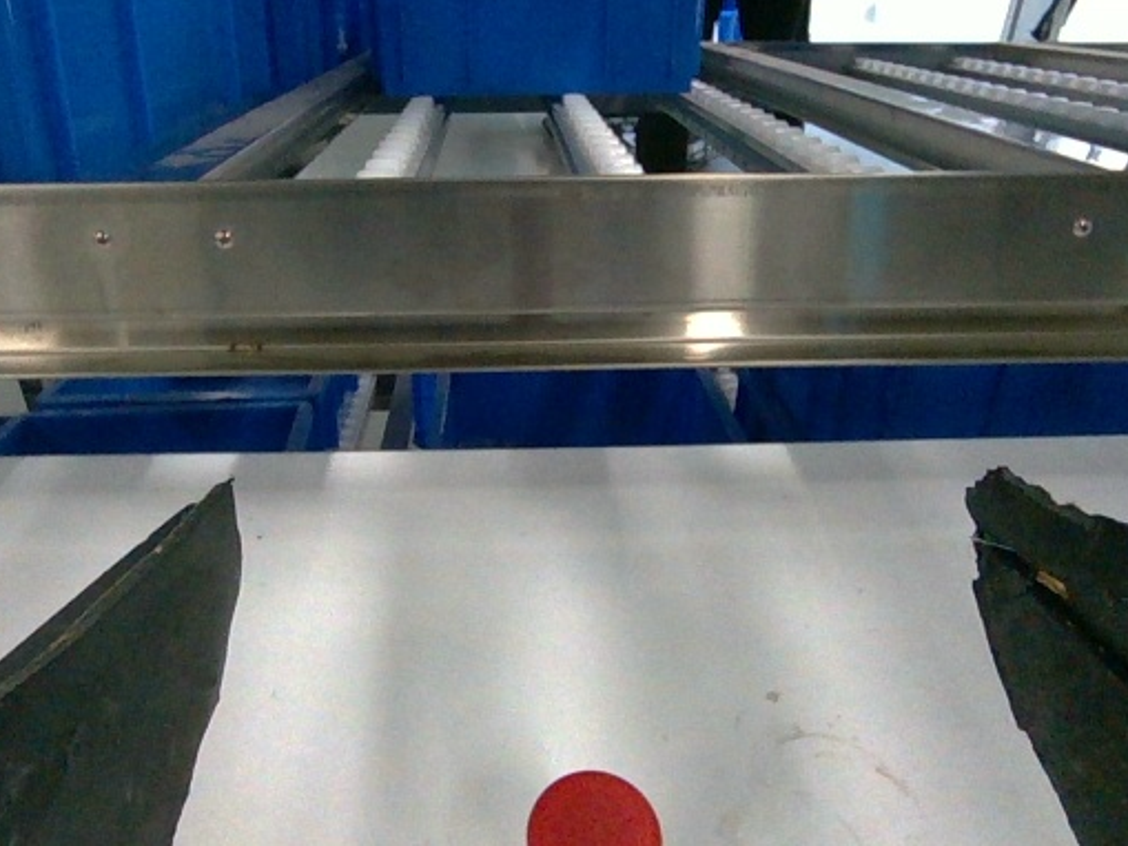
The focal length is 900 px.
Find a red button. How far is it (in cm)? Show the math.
Position in the image: (586, 807)
Edges: (535, 808), (650, 808)
Apparent size = 650 - 535 = 115 px
Real size ≈ 3.3 cm
Depth = focal length · real size / apparent size = 900 · 3.3 / 115 = 25.8 cm
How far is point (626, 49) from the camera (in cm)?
88.9
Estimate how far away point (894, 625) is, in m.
0.408
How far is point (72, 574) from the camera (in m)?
0.437
